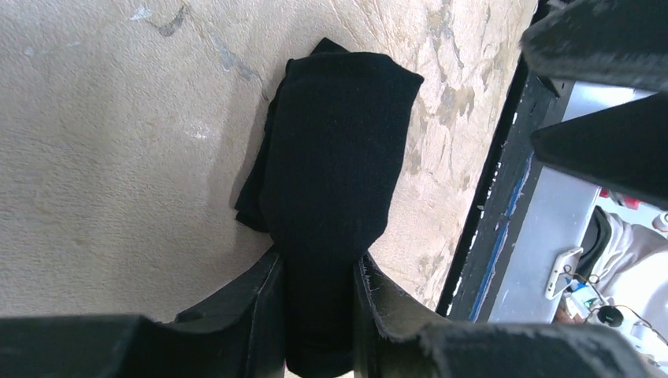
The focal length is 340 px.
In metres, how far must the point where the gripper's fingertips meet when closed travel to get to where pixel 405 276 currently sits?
0.116

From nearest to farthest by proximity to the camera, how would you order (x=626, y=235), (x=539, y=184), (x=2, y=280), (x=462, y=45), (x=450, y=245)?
(x=2, y=280) → (x=462, y=45) → (x=450, y=245) → (x=539, y=184) → (x=626, y=235)

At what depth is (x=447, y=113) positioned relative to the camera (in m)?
0.224

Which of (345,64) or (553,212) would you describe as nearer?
(345,64)

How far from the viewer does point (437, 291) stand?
0.291 meters

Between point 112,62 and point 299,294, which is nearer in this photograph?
point 112,62

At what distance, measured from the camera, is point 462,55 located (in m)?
0.218

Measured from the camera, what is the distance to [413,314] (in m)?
0.072

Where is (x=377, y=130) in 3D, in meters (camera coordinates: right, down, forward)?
(0.013, -0.020, 0.114)

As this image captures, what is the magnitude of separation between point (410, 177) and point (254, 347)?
16.0 cm

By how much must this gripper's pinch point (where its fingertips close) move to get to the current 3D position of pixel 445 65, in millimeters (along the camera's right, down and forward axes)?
(73, -101, 60)

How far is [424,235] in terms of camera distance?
24.8 centimetres

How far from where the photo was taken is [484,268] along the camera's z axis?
34.7cm

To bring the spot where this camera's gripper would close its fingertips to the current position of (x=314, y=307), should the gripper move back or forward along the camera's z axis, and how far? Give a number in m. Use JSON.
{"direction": "back", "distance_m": 0.033}

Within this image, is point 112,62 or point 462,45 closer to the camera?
point 112,62

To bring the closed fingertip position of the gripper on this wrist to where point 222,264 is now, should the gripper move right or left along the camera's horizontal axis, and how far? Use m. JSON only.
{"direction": "left", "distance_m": 0.039}

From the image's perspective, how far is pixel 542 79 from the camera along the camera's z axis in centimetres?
31.1

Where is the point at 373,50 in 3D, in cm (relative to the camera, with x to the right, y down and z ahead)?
(1.7, -6.7, 16.2)

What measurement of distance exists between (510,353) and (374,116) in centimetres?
9.1

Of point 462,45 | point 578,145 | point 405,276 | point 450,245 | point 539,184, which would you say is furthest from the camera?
point 539,184

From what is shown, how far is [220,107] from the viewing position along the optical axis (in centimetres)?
11.8

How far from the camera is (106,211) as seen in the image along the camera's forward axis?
10.3cm

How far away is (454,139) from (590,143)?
0.122 meters

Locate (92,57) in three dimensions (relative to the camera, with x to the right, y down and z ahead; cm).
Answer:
(-6.6, -3.6, 9.0)

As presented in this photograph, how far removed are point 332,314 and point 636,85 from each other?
102 mm

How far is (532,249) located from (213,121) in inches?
17.80

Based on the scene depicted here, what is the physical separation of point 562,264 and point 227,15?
0.657m
